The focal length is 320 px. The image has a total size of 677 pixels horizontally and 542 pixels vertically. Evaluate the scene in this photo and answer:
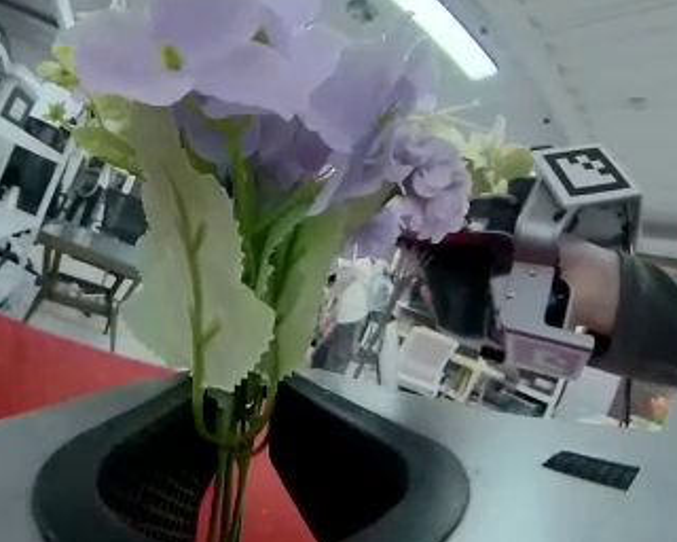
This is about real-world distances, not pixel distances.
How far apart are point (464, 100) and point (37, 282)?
13.235 feet

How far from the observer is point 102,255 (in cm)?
127.1

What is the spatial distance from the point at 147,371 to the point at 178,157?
40.6cm

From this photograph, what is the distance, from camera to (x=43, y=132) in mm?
1505

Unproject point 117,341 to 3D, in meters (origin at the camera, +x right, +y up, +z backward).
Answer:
(-1.486, -0.557, -1.879)

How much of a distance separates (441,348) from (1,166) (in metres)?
3.77

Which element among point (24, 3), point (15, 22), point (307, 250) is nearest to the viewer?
point (307, 250)

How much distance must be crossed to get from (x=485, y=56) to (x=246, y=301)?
2.30 m

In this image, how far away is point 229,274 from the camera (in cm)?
8.4

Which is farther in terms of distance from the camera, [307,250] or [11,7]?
[11,7]

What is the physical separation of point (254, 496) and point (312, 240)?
0.960ft

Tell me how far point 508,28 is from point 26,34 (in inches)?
101.25

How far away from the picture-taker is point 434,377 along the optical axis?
3.00 meters

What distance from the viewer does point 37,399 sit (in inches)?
8.20

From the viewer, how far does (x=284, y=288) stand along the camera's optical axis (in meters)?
0.10

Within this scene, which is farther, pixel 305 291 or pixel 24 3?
pixel 24 3

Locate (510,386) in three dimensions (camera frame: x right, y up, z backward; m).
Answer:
(2.030, -1.347, -3.746)

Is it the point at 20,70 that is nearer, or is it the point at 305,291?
the point at 305,291

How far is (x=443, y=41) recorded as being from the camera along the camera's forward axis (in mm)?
1692

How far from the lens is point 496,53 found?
2084mm

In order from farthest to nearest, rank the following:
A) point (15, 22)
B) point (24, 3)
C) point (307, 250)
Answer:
point (15, 22) > point (24, 3) > point (307, 250)

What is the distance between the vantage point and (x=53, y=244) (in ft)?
3.59

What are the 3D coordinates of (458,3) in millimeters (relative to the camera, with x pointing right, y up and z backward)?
(904, 1662, -1709)
